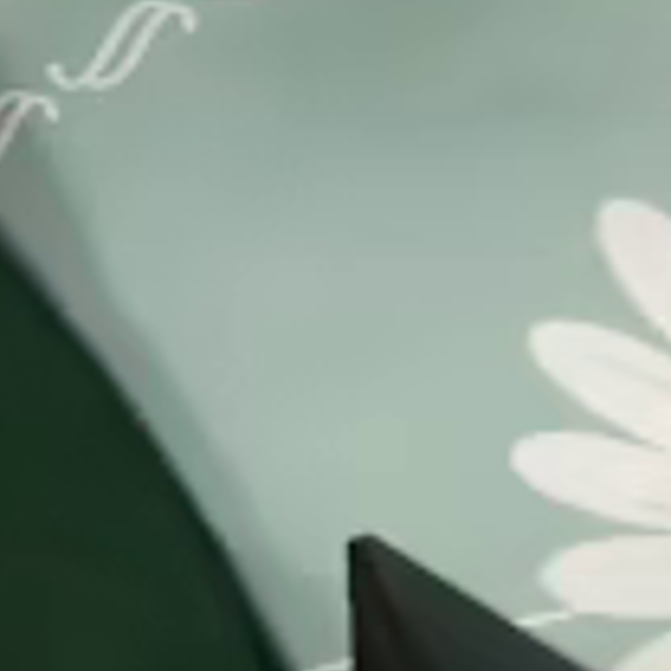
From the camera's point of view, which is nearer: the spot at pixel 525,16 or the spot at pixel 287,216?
The spot at pixel 525,16 is nearer.
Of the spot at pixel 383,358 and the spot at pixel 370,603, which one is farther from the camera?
My answer is the spot at pixel 383,358.
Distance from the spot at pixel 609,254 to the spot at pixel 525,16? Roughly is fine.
Estimated: 4 centimetres.
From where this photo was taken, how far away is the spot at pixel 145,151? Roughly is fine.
Depth: 26 centimetres.
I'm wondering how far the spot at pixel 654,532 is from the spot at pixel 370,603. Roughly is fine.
Looks like 7 centimetres.
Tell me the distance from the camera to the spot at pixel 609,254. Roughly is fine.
The spot at pixel 609,254 sits about 23 centimetres away.
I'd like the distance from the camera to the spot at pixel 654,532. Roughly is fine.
Its depth is about 24 centimetres.
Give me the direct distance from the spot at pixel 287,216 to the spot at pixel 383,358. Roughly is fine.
I get 3 centimetres.
